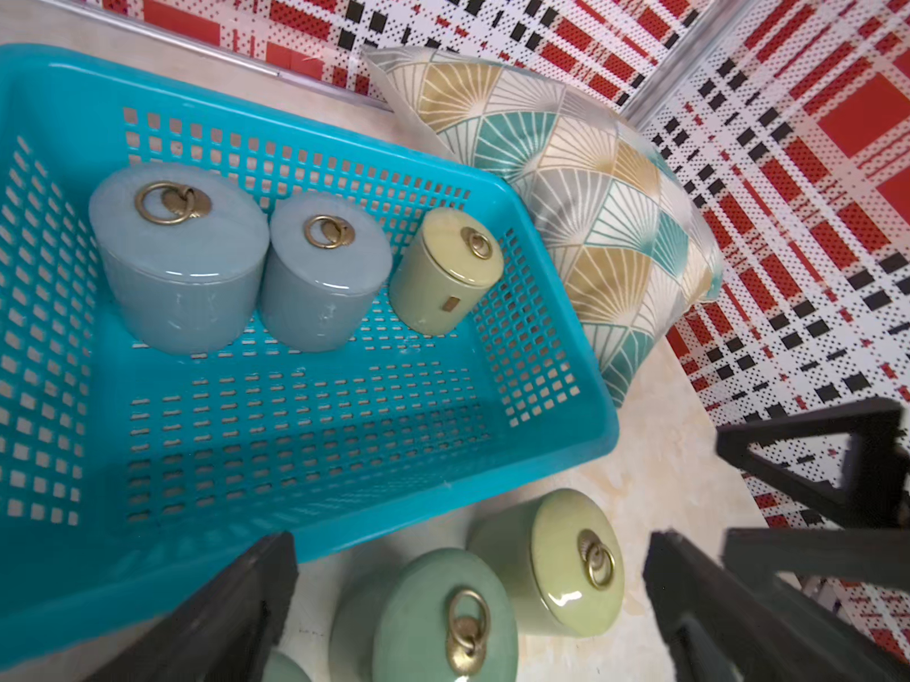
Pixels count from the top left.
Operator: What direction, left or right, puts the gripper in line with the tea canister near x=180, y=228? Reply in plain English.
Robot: With the gripper as reference, the tea canister near x=180, y=228 sits to the left.
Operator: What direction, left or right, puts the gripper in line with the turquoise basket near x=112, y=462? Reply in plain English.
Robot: With the gripper as reference, the turquoise basket near x=112, y=462 sits to the left.
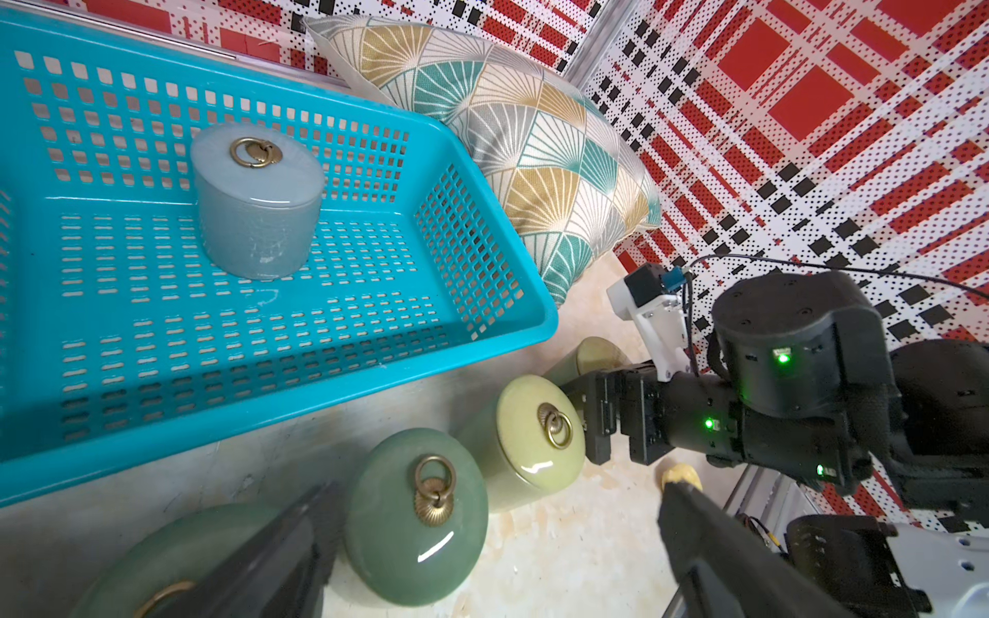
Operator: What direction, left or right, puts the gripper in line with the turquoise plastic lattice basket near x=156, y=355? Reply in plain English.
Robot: With the gripper as reference, the turquoise plastic lattice basket near x=156, y=355 sits to the left.
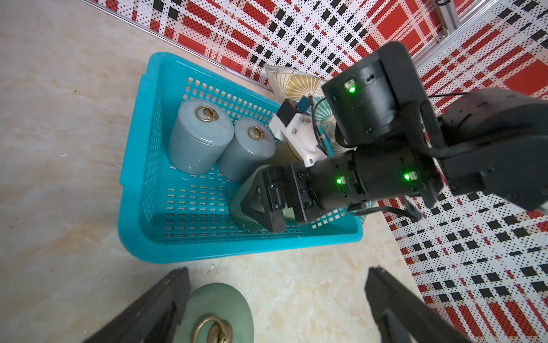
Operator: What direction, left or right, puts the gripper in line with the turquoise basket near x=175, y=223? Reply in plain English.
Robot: With the gripper as reference, the turquoise basket near x=175, y=223 sits to the left.
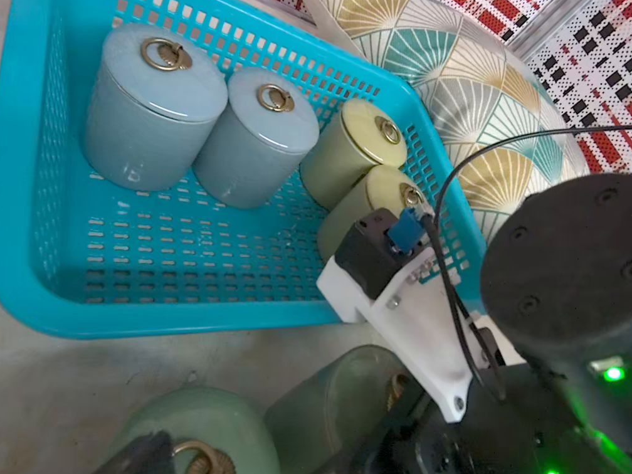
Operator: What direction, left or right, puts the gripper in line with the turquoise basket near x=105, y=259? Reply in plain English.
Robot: With the gripper as reference, the turquoise basket near x=105, y=259 sits to the left.
